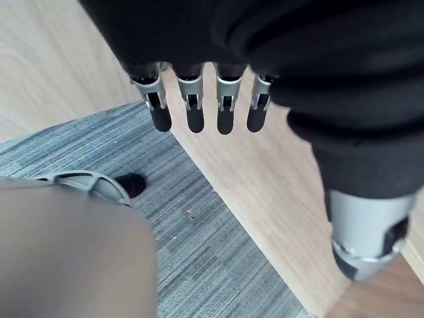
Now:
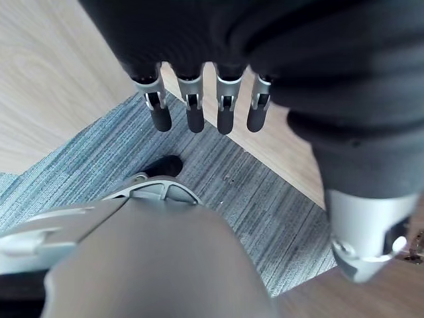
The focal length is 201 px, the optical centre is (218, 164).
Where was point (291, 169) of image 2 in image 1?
[253, 221]
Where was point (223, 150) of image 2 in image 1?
[193, 183]
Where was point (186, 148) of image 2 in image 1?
[155, 172]
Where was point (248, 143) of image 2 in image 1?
[217, 184]
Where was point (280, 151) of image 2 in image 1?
[246, 200]
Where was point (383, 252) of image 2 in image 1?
on the gripper
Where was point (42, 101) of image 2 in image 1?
[10, 92]
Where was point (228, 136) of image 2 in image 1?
[201, 171]
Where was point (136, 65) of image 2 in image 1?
on the gripper
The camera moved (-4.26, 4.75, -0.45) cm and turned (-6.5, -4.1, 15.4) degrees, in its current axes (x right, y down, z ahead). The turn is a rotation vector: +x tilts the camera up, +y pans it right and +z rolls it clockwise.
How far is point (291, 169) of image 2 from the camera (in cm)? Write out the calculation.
Match in image 1: (253, 221)
Lens distortion: small
Without the rotation = (253, 221) rotated by (6.5, 4.1, -15.4) degrees = (278, 185)
Parallax in y = 185 - 169 = 16 px
Pixels from centre = 185 - 164 = 21 px
Depth = (focal length * move down - pixels from centre * move ahead) / parallax = (201 * 4.75 - 21 * (-0.45)) / 16 = (954.75 - (-9.45)) / 16 = 964.2 / 16 = 60.3 cm
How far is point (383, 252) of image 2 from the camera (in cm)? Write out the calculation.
Match in image 1: it moves with the camera, so can't triangulate
Depth: about 5.7 cm
